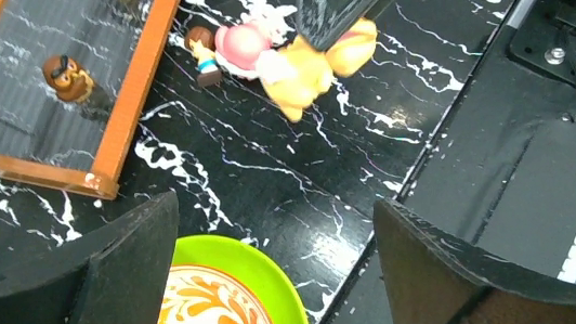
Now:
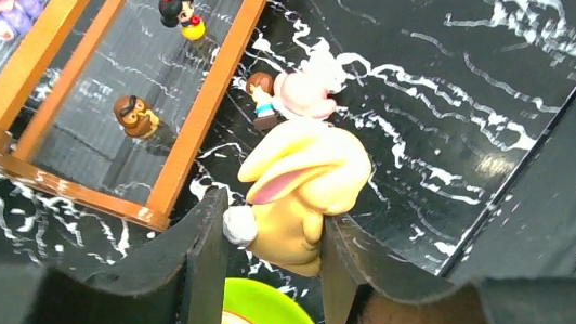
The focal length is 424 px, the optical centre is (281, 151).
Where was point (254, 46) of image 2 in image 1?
[188, 0]
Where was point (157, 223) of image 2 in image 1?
[106, 189]
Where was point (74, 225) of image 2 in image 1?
[5, 203]
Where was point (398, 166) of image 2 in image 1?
[344, 113]
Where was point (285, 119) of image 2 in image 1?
[229, 74]
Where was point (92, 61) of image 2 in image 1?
[1, 21]
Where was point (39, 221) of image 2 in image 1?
out of view
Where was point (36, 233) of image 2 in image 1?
out of view
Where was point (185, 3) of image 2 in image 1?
out of view
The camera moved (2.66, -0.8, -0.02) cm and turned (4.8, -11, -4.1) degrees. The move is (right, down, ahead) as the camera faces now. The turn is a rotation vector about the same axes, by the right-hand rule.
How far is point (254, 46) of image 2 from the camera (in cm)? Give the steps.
In image 1: (188, 0)
Lens distortion: small
Corrected for the turn = (188, 0) rotated by (-4.8, 11, 4.1) degrees = (281, 39)
Disparity in x = 281 - 254 = 27 px
Pixels from centre = 281 - 281 = 0 px
Depth = (focal length * move right - pixels from centre * move ahead) / disparity = (424 * 2.66 - 0 * (-0.02)) / 27 = (1127.84 - 0) / 27 = 1127.84 / 27 = 41.8 cm
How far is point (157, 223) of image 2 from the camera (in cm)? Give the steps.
In image 1: (106, 189)
Lens distortion: small
Corrected for the turn = (106, 189) rotated by (-4.8, 11, 4.1) degrees = (191, 213)
Disparity in x = 191 - 157 = 34 px
Pixels from centre = 191 - 281 = -90 px
Depth = (focal length * move right - pixels from centre * move ahead) / disparity = (424 * 2.66 - (-90) * (-0.02)) / 34 = (1127.84 - 1.8) / 34 = 1126.04 / 34 = 33.1 cm
